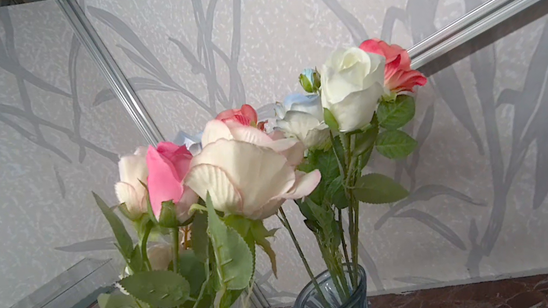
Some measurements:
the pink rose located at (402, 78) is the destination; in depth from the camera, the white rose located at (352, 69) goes farther
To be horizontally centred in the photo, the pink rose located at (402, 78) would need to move left.
